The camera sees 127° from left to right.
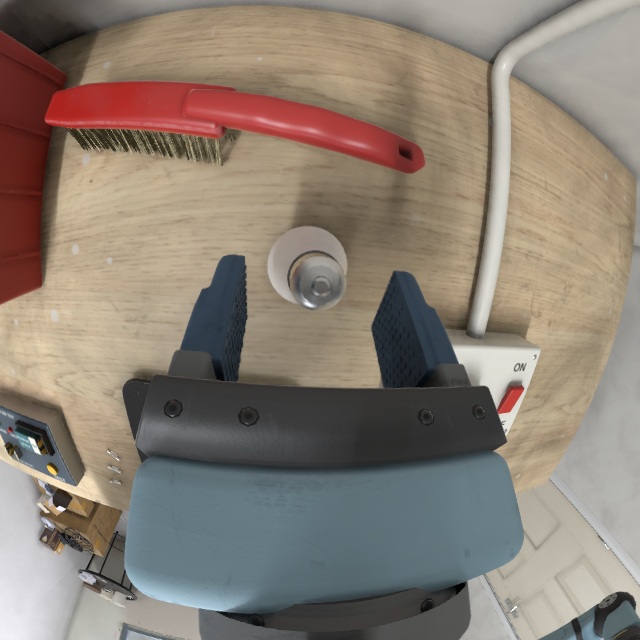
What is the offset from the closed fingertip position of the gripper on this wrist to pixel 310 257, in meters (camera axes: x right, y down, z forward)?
(-0.002, -0.017, -0.003)

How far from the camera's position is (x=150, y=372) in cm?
23.6

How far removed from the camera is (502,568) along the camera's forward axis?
36.68 inches

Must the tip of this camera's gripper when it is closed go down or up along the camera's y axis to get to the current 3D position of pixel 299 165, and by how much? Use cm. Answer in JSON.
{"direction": "up", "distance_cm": 10.8}

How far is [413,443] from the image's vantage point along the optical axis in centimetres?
6.1

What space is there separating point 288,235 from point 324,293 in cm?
7.5

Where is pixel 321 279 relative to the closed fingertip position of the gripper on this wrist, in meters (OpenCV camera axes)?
(0.003, -0.006, -0.007)

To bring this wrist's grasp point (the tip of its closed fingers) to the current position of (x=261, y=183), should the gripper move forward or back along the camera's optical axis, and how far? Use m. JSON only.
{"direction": "forward", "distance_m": 0.071}

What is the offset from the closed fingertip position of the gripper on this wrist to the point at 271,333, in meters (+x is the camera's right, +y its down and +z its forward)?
(-0.039, 0.023, 0.108)

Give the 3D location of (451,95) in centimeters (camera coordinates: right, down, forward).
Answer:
(12.2, -20.8, 19.0)

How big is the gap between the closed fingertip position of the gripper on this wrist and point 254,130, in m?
0.103

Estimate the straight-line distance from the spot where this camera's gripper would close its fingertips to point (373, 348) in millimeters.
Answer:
138

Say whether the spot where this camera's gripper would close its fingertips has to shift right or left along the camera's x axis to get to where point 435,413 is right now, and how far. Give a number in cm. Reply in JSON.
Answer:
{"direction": "right", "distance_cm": 3.2}

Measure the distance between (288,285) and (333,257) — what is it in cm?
2.7

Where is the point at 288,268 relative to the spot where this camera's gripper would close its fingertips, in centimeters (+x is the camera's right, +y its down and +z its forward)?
(-1.4, -1.5, 1.6)

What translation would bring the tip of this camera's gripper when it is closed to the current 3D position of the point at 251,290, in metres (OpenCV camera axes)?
(-0.053, -0.012, 0.095)

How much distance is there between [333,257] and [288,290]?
1.18 inches

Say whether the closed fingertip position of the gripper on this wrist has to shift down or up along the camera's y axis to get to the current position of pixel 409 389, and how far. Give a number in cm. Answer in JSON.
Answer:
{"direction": "down", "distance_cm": 3.0}

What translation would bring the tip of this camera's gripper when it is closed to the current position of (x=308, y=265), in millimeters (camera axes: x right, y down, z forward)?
(-3, -13, -4)

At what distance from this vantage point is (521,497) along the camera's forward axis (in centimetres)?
101.8
